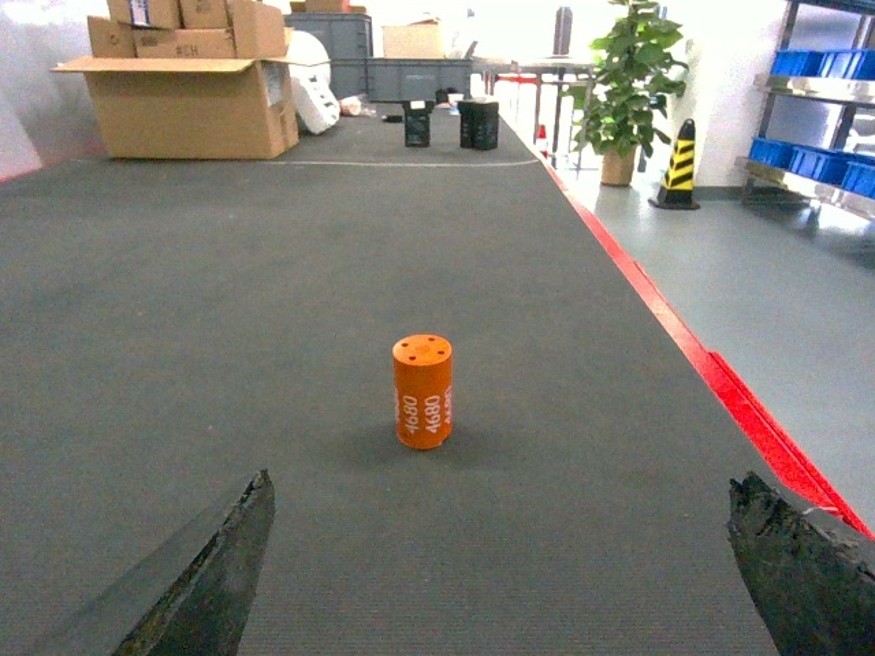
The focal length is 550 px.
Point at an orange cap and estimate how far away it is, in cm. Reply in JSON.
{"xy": [421, 391], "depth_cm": 40.2}
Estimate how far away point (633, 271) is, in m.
0.776
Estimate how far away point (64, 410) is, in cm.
47.7
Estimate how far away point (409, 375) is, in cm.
39.7
